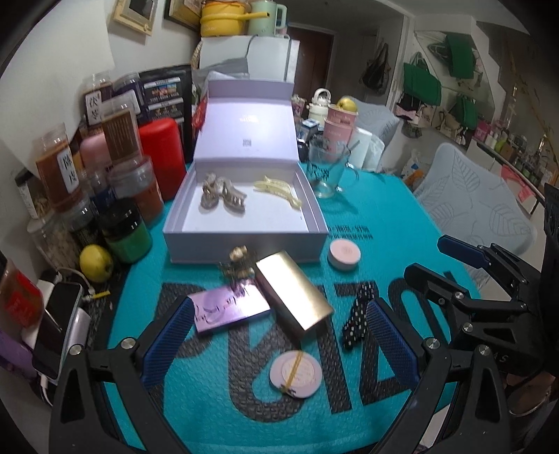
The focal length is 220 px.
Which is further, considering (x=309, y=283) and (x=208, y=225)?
(x=208, y=225)

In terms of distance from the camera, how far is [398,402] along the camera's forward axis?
0.537ft

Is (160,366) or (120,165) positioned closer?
(160,366)

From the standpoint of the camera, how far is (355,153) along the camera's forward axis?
1.809ft

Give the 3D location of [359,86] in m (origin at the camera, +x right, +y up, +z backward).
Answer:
(1.052, 1.941, -2.130)

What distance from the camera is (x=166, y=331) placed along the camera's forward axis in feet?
0.253

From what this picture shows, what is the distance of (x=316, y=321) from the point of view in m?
0.209

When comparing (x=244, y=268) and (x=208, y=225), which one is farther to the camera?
(x=208, y=225)

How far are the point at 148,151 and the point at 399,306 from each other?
0.478m

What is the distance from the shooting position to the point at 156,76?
1.017 ft

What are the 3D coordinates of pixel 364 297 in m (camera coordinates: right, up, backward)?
(0.112, -0.079, -0.255)

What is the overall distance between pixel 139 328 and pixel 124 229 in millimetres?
132

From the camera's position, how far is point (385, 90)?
1.585m

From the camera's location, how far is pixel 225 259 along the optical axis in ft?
0.952

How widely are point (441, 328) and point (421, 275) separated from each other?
0.222 metres

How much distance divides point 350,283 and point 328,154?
0.235m

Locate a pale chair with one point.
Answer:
(479, 202)

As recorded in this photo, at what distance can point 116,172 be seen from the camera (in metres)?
0.257
